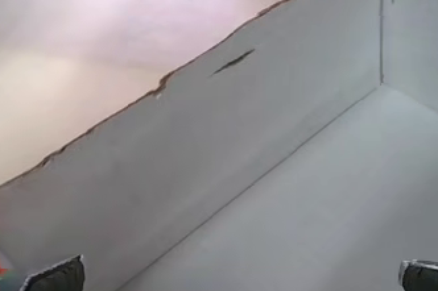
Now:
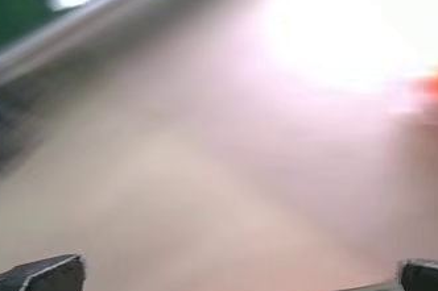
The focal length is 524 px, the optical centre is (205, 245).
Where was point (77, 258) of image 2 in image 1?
on the gripper
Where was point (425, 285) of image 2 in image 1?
on the gripper
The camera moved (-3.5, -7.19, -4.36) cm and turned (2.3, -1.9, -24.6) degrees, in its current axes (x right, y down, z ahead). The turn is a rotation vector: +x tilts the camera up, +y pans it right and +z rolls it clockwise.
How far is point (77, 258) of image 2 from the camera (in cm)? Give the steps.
In image 1: it moves with the camera, so can't triangulate
Depth ≈ 10.1 cm
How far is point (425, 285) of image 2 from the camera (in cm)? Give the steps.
In image 1: it moves with the camera, so can't triangulate
Depth ≈ 9.5 cm
